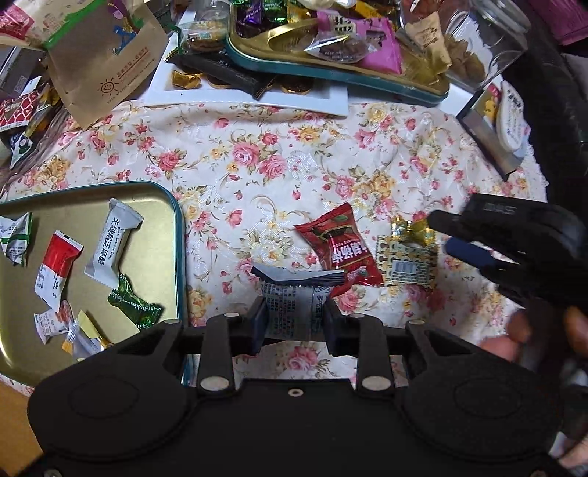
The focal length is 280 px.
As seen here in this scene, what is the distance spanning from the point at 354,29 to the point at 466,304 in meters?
0.355

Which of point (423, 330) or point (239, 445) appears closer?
point (239, 445)

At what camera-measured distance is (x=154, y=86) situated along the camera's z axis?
253mm

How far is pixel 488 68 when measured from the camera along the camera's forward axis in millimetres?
306

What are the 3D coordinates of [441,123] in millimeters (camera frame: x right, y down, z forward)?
(194, -155, 307)

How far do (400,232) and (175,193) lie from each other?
9.36 inches

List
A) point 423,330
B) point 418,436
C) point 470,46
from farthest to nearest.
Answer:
point 470,46, point 423,330, point 418,436

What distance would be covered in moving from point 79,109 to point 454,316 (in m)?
0.508

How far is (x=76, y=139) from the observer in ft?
0.724

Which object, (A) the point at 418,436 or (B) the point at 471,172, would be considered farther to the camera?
(B) the point at 471,172

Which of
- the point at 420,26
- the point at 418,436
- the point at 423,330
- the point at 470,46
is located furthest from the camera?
the point at 420,26

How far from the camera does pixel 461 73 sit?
1.105ft

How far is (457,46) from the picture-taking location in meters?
0.295

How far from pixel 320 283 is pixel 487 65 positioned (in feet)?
1.522

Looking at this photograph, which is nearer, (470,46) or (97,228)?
(97,228)

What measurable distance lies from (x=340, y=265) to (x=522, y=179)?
387 millimetres

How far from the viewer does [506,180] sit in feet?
1.107

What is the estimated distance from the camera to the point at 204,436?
43 mm

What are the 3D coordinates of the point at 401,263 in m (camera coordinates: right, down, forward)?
(0.107, 0.025, 0.267)

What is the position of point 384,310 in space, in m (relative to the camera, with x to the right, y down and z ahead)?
(0.091, 0.074, 0.270)

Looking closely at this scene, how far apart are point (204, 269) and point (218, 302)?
1.36 inches

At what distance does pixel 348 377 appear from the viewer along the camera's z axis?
0.826 ft

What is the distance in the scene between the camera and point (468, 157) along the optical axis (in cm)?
31.6
